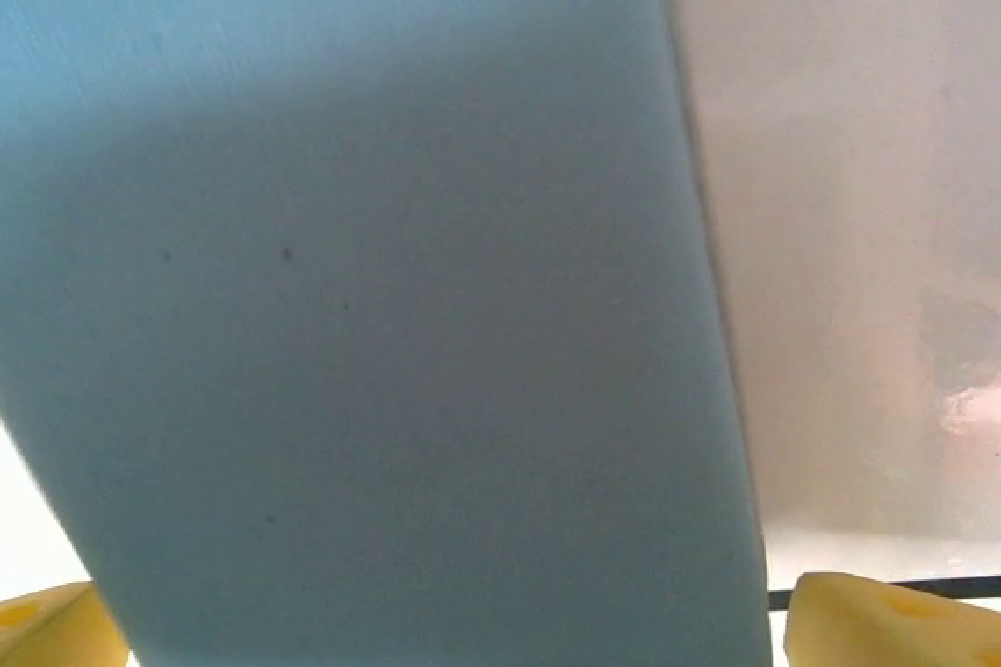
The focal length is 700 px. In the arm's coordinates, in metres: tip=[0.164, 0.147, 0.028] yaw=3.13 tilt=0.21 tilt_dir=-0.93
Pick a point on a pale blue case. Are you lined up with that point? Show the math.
Pale blue case: pixel (353, 334)
Where the gripper would land: (454, 611)
Error right in the image ≈ -0.010 m
Error up in the image ≈ 0.039 m
Image right, in the arm's axes = (cos(yaw), sin(yaw)) = (cos(3.13), sin(3.13)) = (-1.000, 0.012)
Image up, in the arm's axes = (-sin(yaw), cos(yaw)) = (-0.012, -1.000)
Move = error right × image right + error up × image up = -0.010 × (-1.000, 0.012) + 0.039 × (-0.012, -1.000) = (0.010, -0.039) m
Goal = tip + move = (0.164, 0.147) + (0.010, -0.039) = (0.174, 0.108) m
Distance to move = √(0.010² + (-0.039)²) = 0.040 m
Lined up (within 0.02 m)? 0.040 ≥ 0.02, so no
